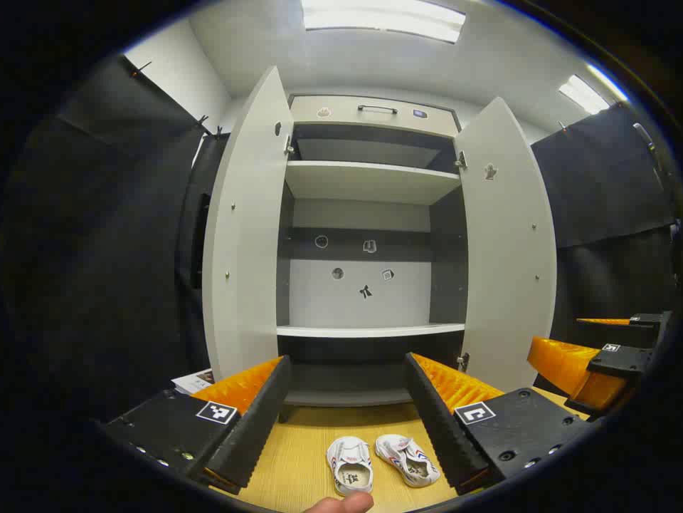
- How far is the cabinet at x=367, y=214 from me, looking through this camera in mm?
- Along the camera's viewing axis, the cabinet at x=367, y=214 is 778 mm out.
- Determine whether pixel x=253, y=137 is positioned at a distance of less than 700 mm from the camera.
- yes
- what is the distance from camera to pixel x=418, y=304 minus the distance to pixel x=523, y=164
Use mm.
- In this image, pixel x=418, y=304 is behind pixel x=523, y=164 by roughly 478 mm.
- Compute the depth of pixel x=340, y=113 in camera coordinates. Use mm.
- The z-distance from the camera to pixel x=340, y=113 is 541 mm.
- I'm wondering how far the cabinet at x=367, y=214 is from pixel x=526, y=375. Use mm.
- Pixel x=526, y=375 and the cabinet at x=367, y=214 are 710 mm apart.
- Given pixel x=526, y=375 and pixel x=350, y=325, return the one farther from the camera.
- Measured from the camera, the farther of pixel x=526, y=375 and pixel x=350, y=325 is pixel x=350, y=325.
